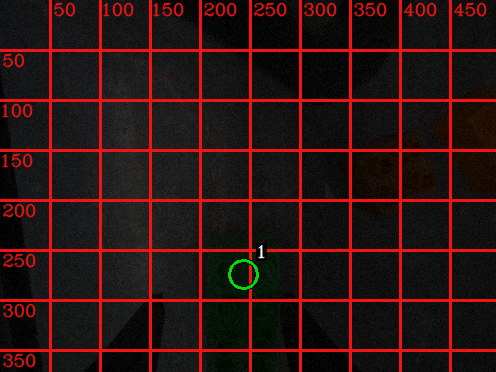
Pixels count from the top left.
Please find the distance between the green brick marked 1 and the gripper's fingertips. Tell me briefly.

About 18 mm from the green brick marked 1.

